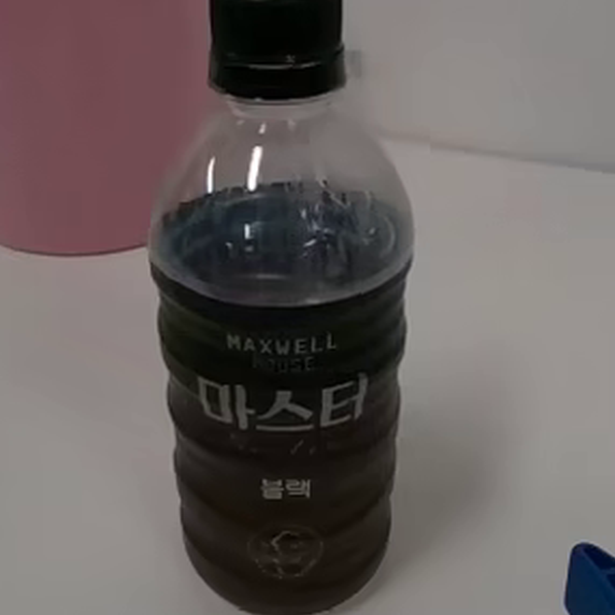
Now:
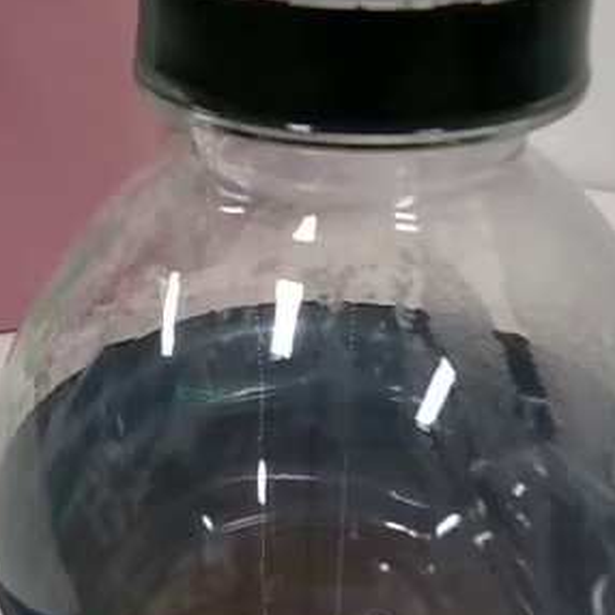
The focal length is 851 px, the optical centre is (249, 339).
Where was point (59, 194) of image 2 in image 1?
[141, 156]
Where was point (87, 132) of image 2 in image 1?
[161, 113]
